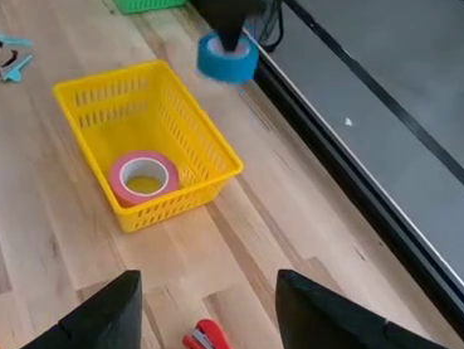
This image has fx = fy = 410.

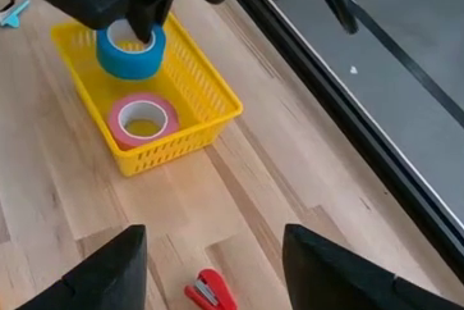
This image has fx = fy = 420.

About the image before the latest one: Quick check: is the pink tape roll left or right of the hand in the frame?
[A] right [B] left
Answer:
[B]
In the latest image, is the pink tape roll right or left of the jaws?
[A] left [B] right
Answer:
[A]
